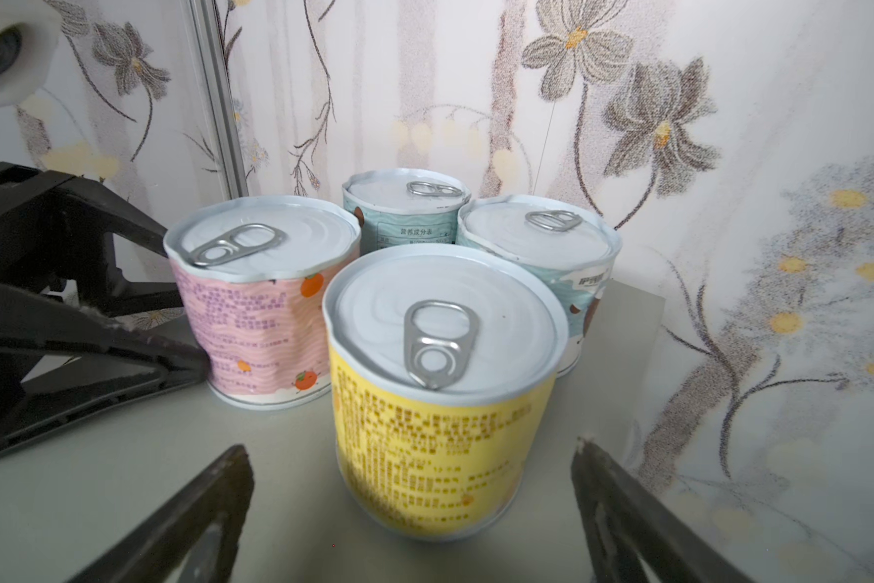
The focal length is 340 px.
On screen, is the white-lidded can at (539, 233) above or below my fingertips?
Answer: above
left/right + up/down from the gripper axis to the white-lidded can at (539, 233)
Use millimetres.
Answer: right 62 mm and up 32 mm
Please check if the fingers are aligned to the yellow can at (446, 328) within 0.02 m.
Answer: no
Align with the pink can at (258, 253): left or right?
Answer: left
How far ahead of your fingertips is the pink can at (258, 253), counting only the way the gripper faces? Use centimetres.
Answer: 5.3 cm
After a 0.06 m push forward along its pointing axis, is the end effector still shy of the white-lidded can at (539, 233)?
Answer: yes
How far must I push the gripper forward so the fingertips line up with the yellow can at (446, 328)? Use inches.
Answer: 0.8 in
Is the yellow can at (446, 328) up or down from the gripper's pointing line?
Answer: up
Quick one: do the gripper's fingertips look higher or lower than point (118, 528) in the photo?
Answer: higher
